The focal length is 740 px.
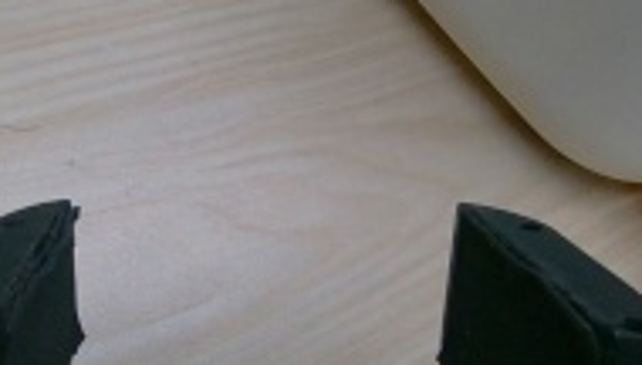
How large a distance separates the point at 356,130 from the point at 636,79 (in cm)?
6.5

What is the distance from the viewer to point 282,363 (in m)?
0.154

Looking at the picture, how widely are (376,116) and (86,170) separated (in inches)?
3.12

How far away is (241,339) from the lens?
15.4 cm

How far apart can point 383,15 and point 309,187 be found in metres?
0.071

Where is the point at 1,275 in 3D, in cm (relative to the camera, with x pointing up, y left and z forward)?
(-1.0, 3.4, 7.4)

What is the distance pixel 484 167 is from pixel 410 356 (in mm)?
61

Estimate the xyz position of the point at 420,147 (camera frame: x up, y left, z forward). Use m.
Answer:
(0.009, -0.025, 0.200)

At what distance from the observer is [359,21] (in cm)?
22.3

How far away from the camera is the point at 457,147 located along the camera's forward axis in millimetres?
204

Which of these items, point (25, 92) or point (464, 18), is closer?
point (25, 92)

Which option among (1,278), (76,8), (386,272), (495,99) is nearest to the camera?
(1,278)

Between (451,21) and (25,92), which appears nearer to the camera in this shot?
(25,92)

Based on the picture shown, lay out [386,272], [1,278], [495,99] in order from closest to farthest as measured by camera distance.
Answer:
[1,278] → [386,272] → [495,99]

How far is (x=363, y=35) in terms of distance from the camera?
22.0cm

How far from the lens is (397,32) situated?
224mm

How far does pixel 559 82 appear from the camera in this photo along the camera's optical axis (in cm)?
19.1

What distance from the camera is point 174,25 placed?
0.202 metres

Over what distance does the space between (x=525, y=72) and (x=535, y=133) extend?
2.3 cm

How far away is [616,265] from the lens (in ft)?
0.640

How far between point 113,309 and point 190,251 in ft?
0.074

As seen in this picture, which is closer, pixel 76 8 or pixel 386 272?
pixel 386 272

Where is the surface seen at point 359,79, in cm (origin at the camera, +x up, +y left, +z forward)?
(2.8, -1.0, 20.9)
